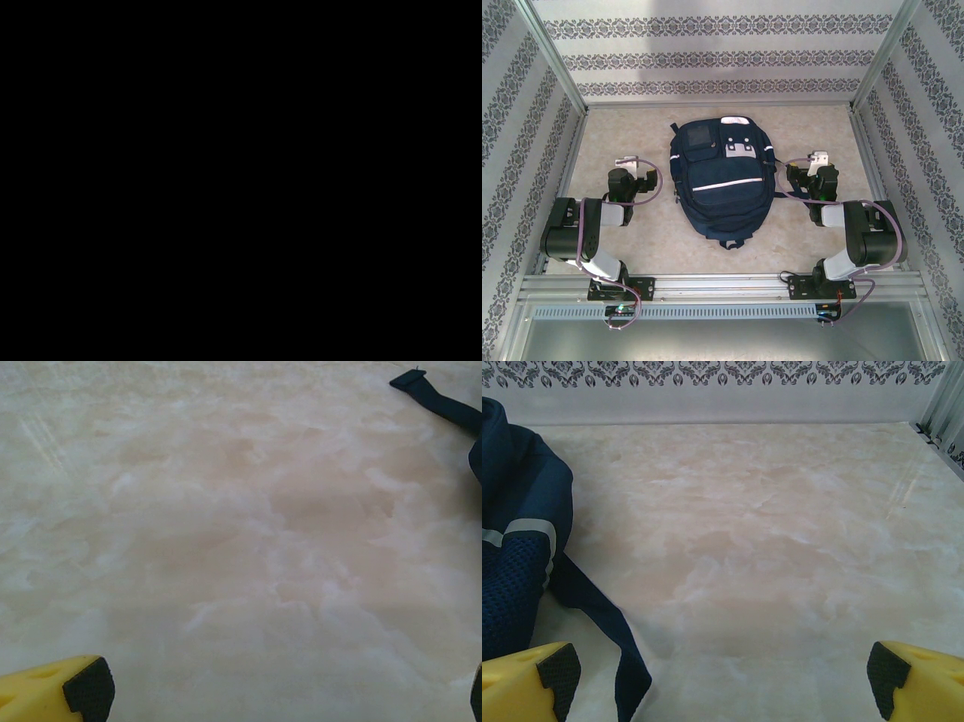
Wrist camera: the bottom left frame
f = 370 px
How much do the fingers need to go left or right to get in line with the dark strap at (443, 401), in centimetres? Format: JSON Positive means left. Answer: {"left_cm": -11.3}
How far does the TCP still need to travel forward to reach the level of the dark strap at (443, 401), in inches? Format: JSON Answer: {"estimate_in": 8.7}
